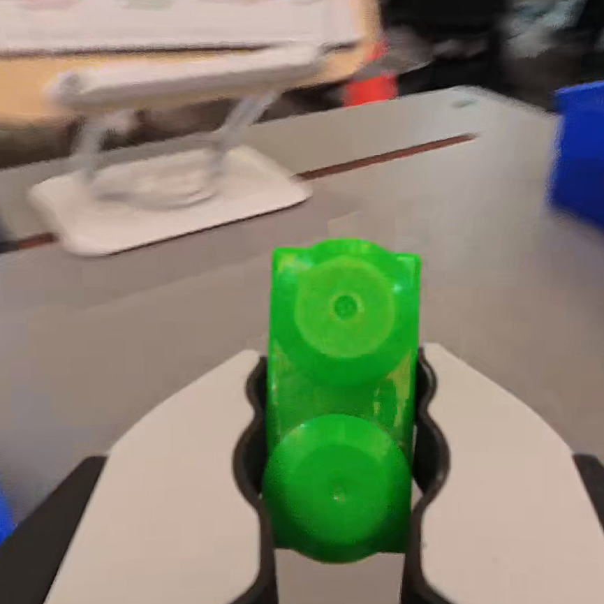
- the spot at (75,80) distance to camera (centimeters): 40
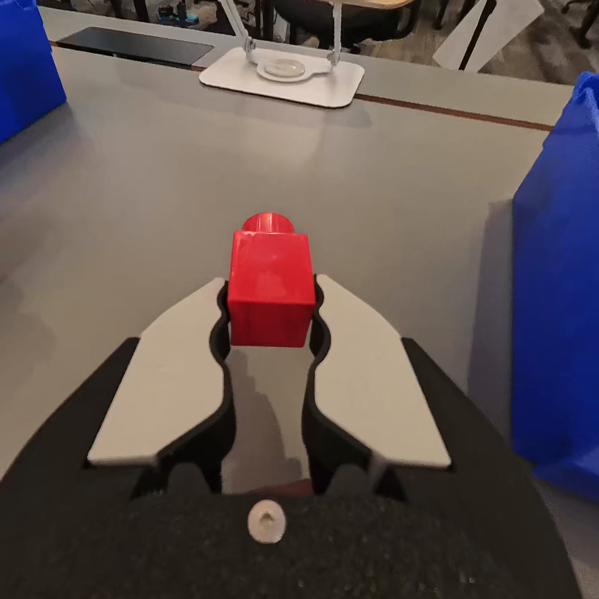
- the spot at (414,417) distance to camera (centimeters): 7
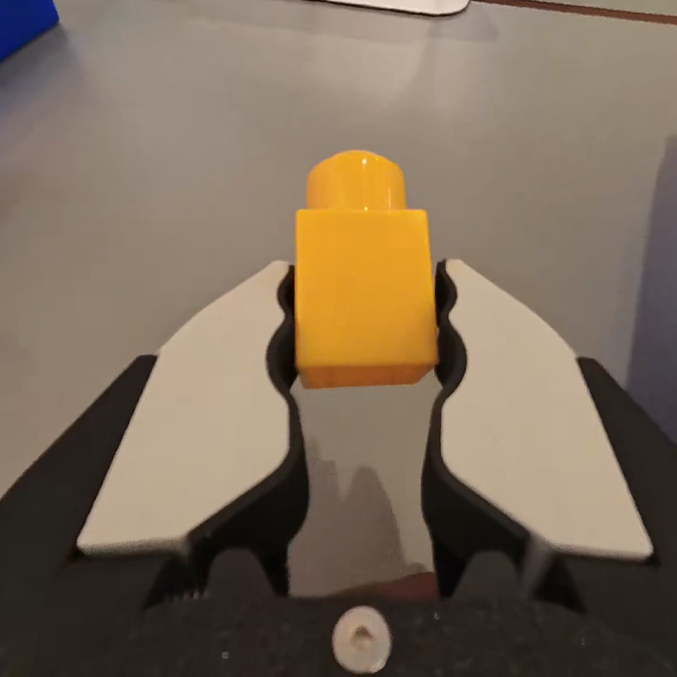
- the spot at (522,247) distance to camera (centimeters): 26
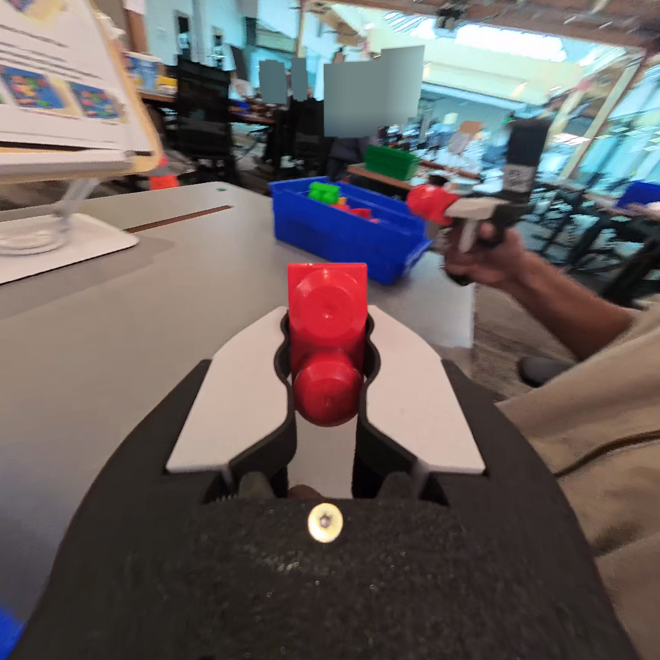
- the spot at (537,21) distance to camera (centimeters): 457
